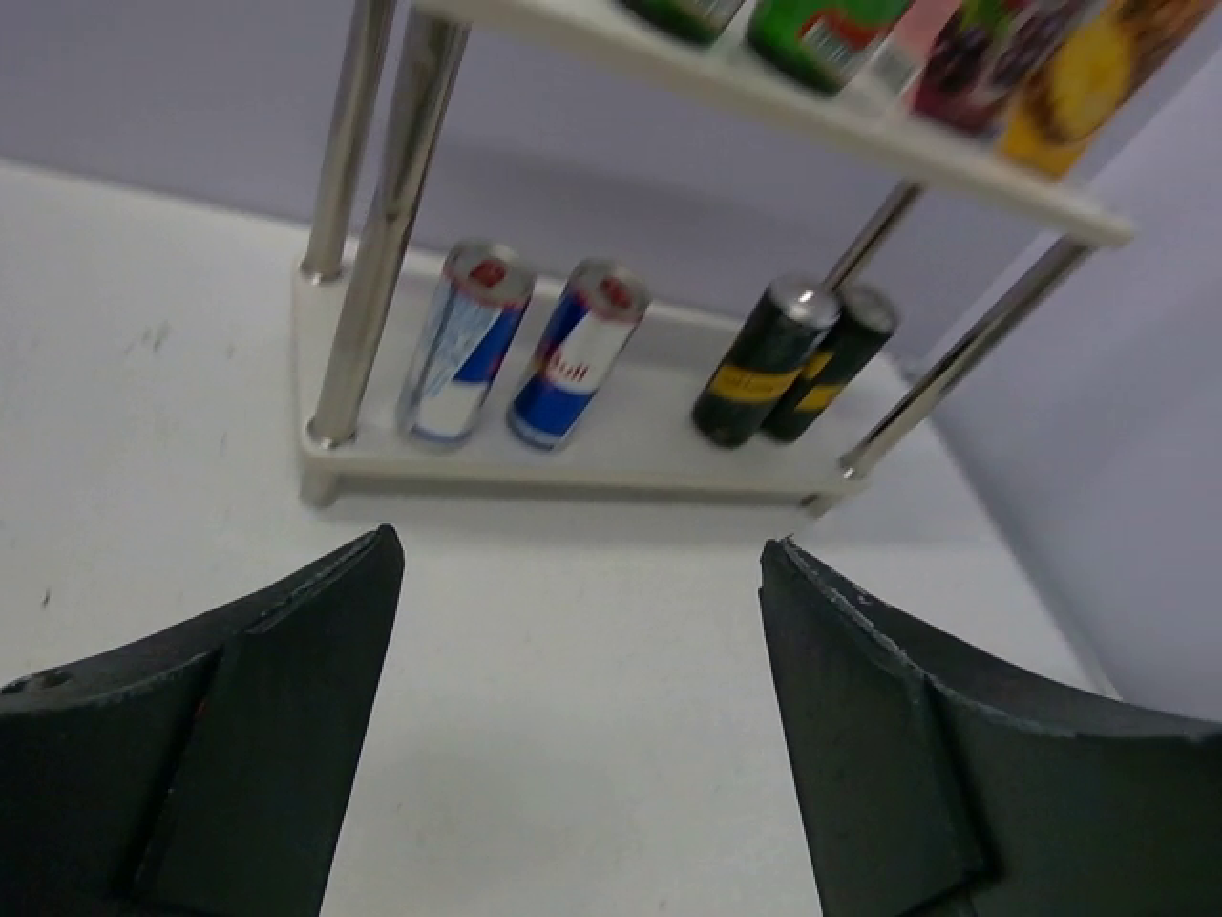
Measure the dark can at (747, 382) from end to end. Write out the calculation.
Actual size ≈ 14.7 cm
Edge pixels: (710, 438), (816, 281)
Size in pixels = √((816 − 710)² + (438 − 281)²) = 189 px
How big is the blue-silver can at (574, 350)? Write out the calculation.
Actual size ≈ 13.3 cm
Edge pixels: (522, 437), (623, 269)
Size in pixels = √((623 − 522)² + (437 − 269)²) = 196 px
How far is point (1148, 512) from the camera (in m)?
0.79
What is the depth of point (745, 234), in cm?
80.8
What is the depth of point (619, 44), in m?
0.31
